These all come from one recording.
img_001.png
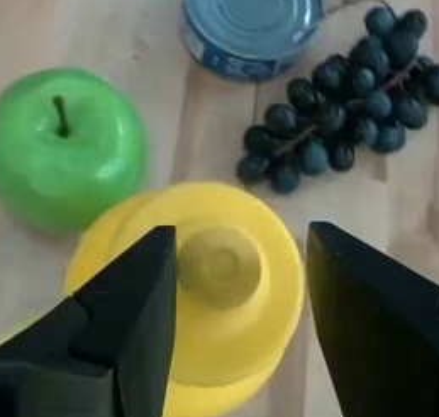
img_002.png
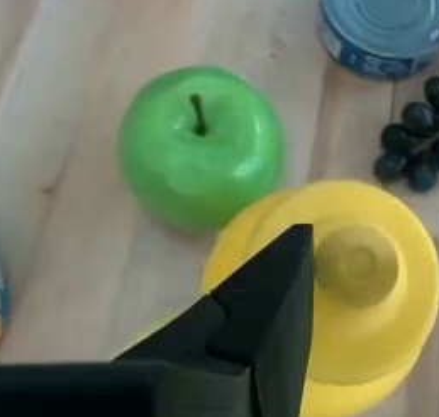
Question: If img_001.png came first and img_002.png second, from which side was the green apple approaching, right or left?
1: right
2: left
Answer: 2

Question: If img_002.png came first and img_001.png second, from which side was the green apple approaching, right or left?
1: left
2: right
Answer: 2

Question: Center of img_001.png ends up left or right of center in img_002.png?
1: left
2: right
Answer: 2

